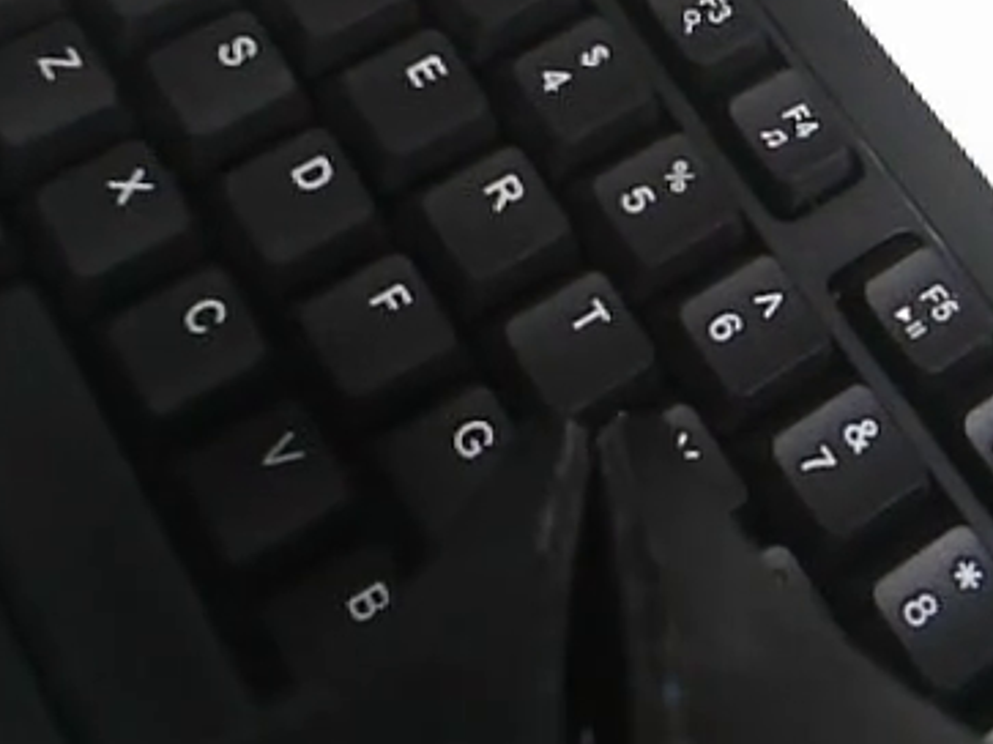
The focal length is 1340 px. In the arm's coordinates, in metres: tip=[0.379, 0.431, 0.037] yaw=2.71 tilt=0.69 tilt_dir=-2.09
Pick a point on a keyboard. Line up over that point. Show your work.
Keyboard: pixel (274, 72)
Where the gripper would land: (561, 601)
Gap right in the picture ~ -0.036 m
Gap up in the picture ~ 0.062 m
Picture right, in the arm's axes = (cos(yaw), sin(yaw)) = (cos(2.71), sin(2.71)) = (-0.908, 0.418)
Picture up, in the arm's axes = (-sin(yaw), cos(yaw)) = (-0.418, -0.908)
Move = gap right * picture right + gap up * picture up = -0.036 * (-0.908, 0.418) + 0.062 * (-0.418, -0.908) = (0.007, -0.071) m
New position = tip + move = (0.379, 0.431) + (0.007, -0.071) = (0.386, 0.360) m
Distance to move = sqrt(0.007**2 + (-0.071)**2) = 0.071 m
Lined up already (within 0.02 m)? 0.071 >= 0.02, so no
